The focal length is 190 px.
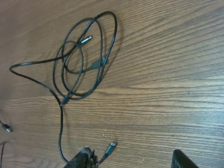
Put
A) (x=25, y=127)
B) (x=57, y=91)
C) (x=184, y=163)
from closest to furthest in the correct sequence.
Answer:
1. (x=184, y=163)
2. (x=57, y=91)
3. (x=25, y=127)

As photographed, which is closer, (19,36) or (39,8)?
(39,8)

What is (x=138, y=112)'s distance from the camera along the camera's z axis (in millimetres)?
352

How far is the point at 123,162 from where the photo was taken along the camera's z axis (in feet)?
1.17

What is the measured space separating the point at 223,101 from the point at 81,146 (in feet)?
0.99

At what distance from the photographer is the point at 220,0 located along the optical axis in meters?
0.29

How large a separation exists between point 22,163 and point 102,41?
1.307ft

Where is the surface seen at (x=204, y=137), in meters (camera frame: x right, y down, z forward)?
(0.139, 0.081, 0.275)

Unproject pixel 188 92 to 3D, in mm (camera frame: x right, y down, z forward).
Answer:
(124, 14, 299)

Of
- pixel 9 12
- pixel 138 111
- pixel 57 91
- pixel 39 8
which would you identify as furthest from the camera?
pixel 9 12

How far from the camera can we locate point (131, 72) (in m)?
0.37

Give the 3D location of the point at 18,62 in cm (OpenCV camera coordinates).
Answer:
(-29.0, -6.7, 64.4)

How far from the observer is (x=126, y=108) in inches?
14.57

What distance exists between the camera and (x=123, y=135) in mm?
365

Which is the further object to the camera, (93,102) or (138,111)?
(93,102)

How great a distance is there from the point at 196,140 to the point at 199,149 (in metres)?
0.01

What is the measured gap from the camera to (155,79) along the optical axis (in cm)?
33.9

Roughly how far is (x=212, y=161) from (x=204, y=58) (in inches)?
6.13

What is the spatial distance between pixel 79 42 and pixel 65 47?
0.05 meters

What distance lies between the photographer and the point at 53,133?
1.610ft

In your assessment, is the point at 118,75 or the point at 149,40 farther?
the point at 118,75

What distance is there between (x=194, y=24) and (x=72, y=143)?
351mm

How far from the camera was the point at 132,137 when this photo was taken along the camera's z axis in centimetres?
35.2
